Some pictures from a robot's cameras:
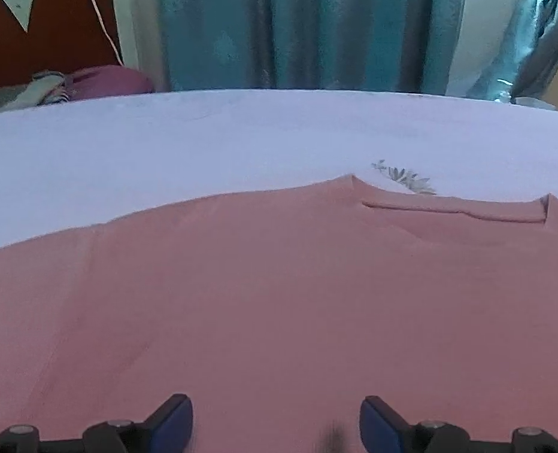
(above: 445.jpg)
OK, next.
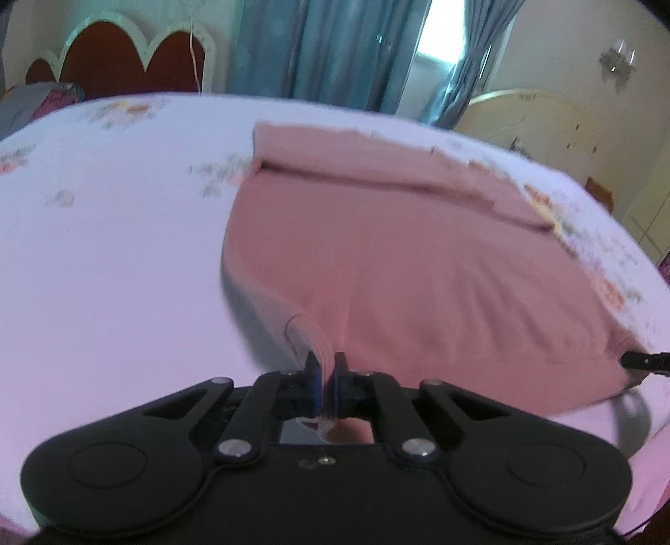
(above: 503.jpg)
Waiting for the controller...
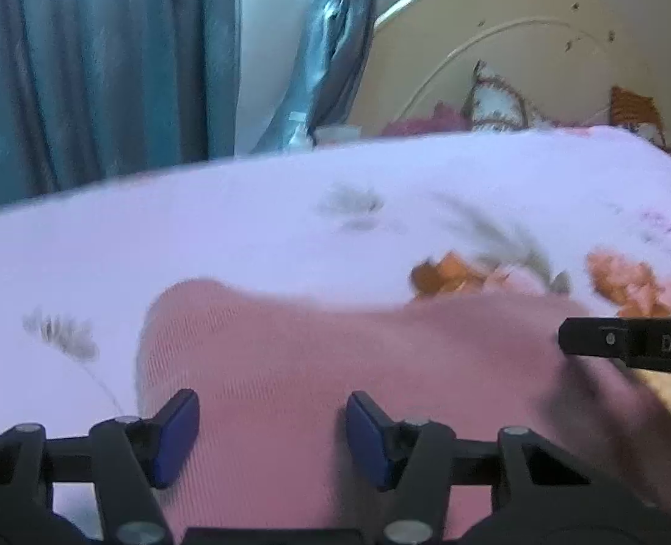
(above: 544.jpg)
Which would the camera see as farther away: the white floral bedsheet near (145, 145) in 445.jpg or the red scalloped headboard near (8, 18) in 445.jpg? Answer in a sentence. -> Depth comparison of the white floral bedsheet near (145, 145) in 445.jpg and the red scalloped headboard near (8, 18) in 445.jpg: the farther is the red scalloped headboard.
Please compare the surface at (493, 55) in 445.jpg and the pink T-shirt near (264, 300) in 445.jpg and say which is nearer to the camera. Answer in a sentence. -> The surface at (493, 55) in 445.jpg and the pink T-shirt near (264, 300) in 445.jpg differ in depth, and the closer of them is the pink T-shirt near (264, 300) in 445.jpg.
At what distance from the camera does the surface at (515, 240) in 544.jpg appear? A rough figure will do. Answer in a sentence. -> The range from the camera to the surface at (515, 240) in 544.jpg is 35 centimeters.
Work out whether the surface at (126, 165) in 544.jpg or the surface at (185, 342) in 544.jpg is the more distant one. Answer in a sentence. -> Of the surface at (126, 165) in 544.jpg and the surface at (185, 342) in 544.jpg, the one farther from the camera is the surface at (126, 165) in 544.jpg.
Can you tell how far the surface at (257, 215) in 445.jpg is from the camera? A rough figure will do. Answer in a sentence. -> The distance between the lens and the surface at (257, 215) in 445.jpg is 31 centimeters.
